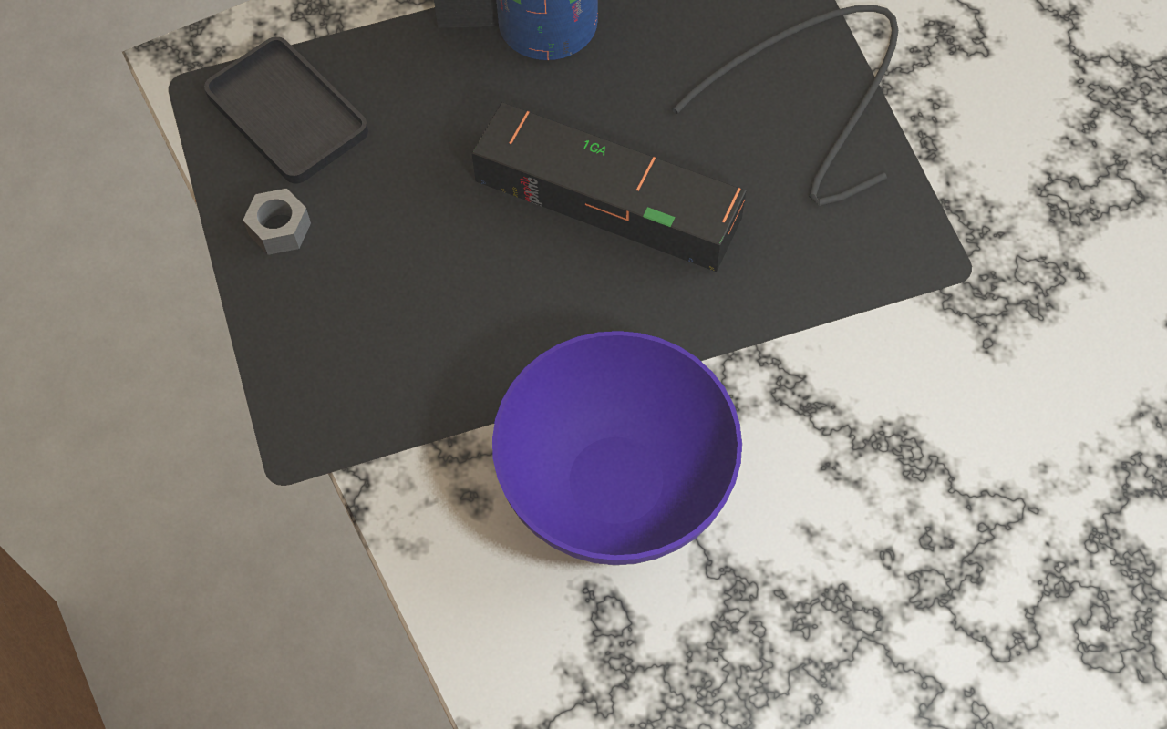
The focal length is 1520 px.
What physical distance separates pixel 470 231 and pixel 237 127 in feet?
0.640

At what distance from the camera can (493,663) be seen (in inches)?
36.93

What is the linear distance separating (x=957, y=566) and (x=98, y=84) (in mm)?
1667

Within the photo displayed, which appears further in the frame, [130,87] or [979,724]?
[130,87]

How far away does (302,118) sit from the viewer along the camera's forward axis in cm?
112.2

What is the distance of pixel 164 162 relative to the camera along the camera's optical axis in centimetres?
216.2

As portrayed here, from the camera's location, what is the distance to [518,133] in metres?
1.072

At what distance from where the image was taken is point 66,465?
1.951 metres

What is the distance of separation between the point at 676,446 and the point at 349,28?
0.428m

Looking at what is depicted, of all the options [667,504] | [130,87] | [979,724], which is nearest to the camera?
[979,724]

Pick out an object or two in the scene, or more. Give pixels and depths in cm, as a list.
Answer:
- nut [271, 209]: 107.9 cm

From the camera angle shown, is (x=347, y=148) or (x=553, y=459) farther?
(x=347, y=148)

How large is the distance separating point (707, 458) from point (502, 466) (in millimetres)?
133

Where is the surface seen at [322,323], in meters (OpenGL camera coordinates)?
(-0.180, 0.029, -1.047)

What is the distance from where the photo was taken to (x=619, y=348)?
979mm

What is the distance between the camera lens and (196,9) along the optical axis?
90.04 inches

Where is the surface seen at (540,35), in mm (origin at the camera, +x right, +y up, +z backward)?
(-32, 241, -1116)

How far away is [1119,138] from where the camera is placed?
111.0 cm
